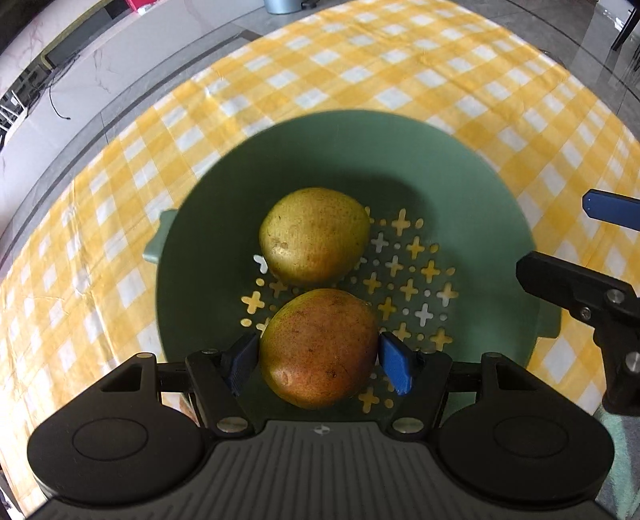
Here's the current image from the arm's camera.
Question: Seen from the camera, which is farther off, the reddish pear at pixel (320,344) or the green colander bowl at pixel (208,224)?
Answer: green colander bowl

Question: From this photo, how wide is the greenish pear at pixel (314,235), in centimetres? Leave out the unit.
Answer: 5.8

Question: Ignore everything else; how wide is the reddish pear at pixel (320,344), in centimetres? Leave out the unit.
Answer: 5.2

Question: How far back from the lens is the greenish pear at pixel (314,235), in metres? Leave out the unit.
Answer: 0.159

